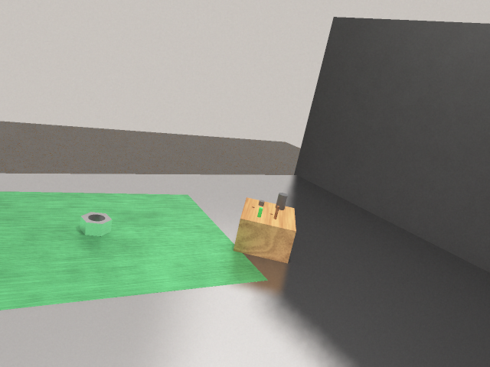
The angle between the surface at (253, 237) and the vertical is 0°.
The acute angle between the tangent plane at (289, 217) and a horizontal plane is 0°.
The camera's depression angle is 17°.
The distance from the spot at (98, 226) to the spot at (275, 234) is 262 mm.
